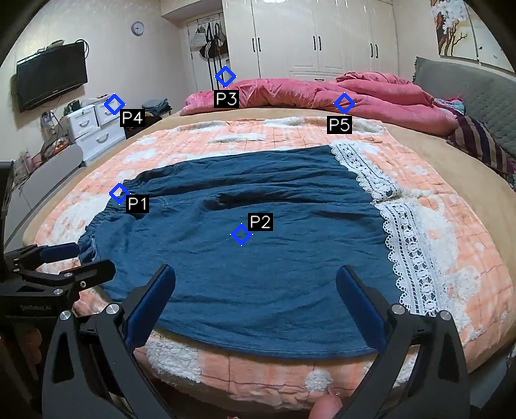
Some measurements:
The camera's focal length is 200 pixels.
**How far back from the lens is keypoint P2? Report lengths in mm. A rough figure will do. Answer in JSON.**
{"answer_mm": 241}

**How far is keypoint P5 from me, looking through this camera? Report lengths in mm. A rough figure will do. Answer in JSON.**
{"answer_mm": 799}

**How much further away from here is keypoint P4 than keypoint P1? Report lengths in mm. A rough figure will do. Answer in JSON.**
{"answer_mm": 843}

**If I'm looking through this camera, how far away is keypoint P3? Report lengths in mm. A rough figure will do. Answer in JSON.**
{"answer_mm": 2777}

